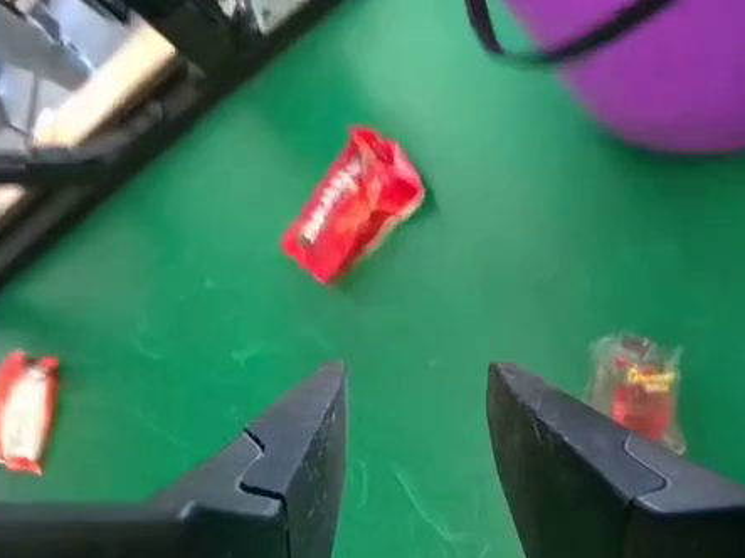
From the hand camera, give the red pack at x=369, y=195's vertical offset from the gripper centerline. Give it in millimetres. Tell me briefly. 8 millimeters up relative to the gripper axis.
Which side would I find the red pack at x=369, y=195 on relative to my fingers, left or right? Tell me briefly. It's left for the red pack at x=369, y=195.
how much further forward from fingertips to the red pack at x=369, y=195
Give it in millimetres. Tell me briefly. Approx. 177 millimeters.
